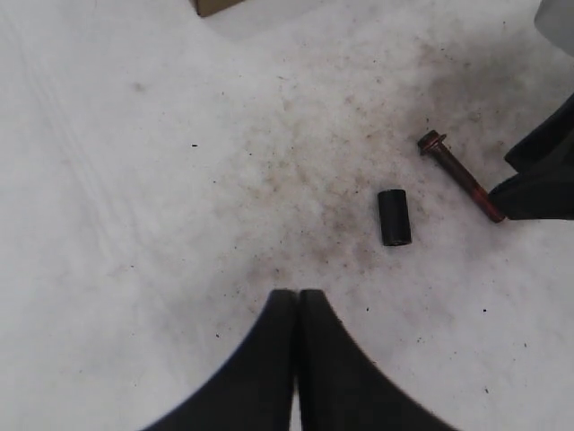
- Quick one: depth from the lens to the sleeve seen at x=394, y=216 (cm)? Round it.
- Roughly 28 cm from the viewpoint.
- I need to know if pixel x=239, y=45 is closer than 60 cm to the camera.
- yep
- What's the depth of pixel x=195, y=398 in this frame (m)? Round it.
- Pixel x=195, y=398 sits about 0.07 m away.
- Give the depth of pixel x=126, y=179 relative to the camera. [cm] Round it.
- Roughly 28 cm from the viewpoint.
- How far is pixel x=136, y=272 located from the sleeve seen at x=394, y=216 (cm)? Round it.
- Looks like 16 cm.
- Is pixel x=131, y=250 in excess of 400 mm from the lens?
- nope
